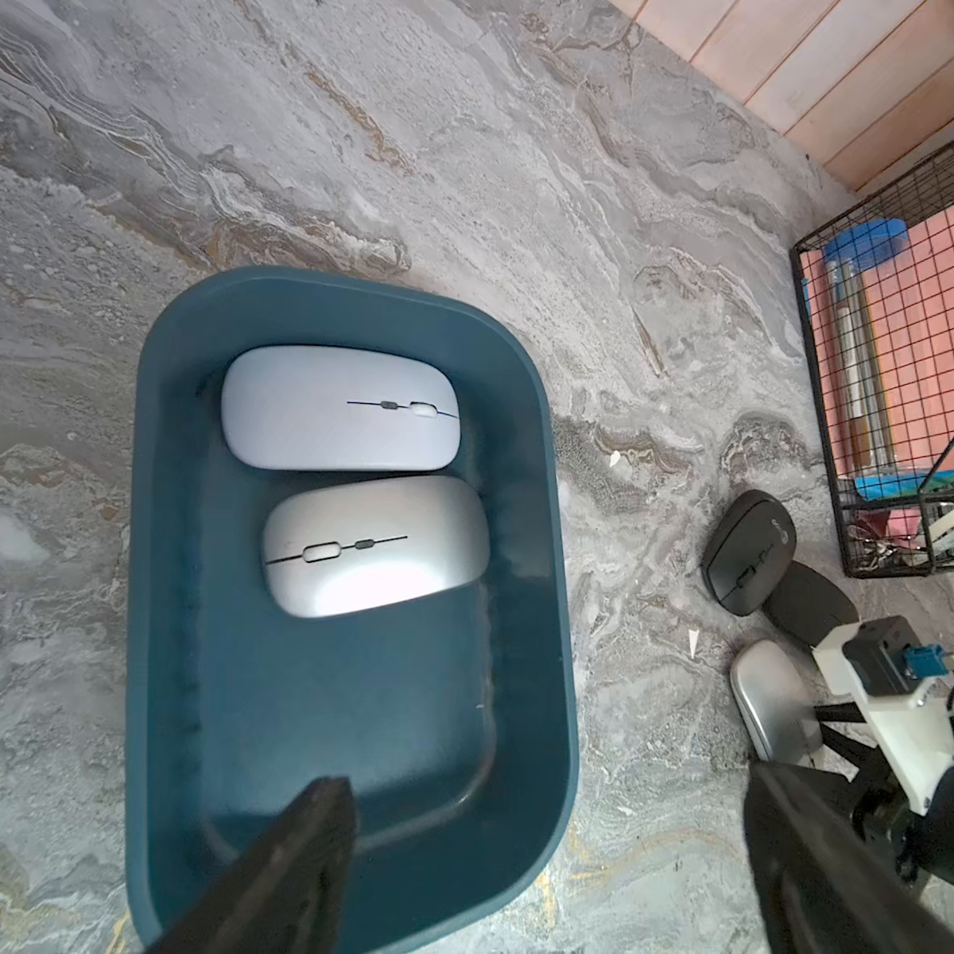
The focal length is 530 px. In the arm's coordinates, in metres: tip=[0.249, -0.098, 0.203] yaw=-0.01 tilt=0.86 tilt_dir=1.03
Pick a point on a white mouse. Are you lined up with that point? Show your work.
White mouse: pixel (330, 409)
Spot straight below the gripper: (346, 689)
Error right in the picture: about -0.022 m
Error up in the picture: about 0.121 m
Picture right, in the arm's axes = (cos(yaw), sin(yaw)) = (cos(-0.01), sin(-0.01)) = (1.000, -0.010)
Picture up, in the arm's axes = (-sin(yaw), cos(yaw)) = (0.010, 1.000)
Move = error right * picture right + error up * picture up = -0.022 * (1.000, -0.010) + 0.121 * (0.010, 1.000) = (-0.021, 0.121) m
Target = tip + move = (0.249, -0.098) + (-0.021, 0.121) = (0.228, 0.023) m
Distance to move = sqrt((-0.021)^2 + 0.121^2) = 0.123 m
Lined up (within 0.02 m)? 0.123 >= 0.02, so no
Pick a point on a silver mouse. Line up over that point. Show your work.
Silver mouse: pixel (371, 545)
Spot straight below the gripper: (346, 689)
Error right in the picture: about 0.001 m
Error up in the picture: about 0.062 m
Picture right, in the arm's axes = (cos(yaw), sin(yaw)) = (cos(-0.01), sin(-0.01)) = (1.000, -0.010)
Picture up, in the arm's axes = (-sin(yaw), cos(yaw)) = (0.010, 1.000)
Move = error right * picture right + error up * picture up = 0.001 * (1.000, -0.010) + 0.062 * (0.010, 1.000) = (0.002, 0.062) m
Target = tip + move = (0.249, -0.098) + (0.002, 0.062) = (0.251, -0.036) m
Distance to move = sqrt(0.002^2 + 0.062^2) = 0.062 m
Lined up already (within 0.02 m)? 0.062 >= 0.02, so no
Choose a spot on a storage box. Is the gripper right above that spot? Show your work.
Storage box: pixel (548, 579)
Spot straight below the gripper: (346, 689)
Error right in the picture: about 0.079 m
Error up in the picture: about 0.048 m
Picture right, in the arm's axes = (cos(yaw), sin(yaw)) = (cos(-0.01), sin(-0.01)) = (1.000, -0.010)
Picture up, in the arm's axes = (-sin(yaw), cos(yaw)) = (0.010, 1.000)
Move = error right * picture right + error up * picture up = 0.079 * (1.000, -0.010) + 0.048 * (0.010, 1.000) = (0.079, 0.047) m
Target = tip + move = (0.249, -0.098) + (0.079, 0.047) = (0.328, -0.051) m
Distance to move = sqrt(0.079^2 + 0.047^2) = 0.092 m
Lined up (within 0.02 m)? 0.092 >= 0.02, so no
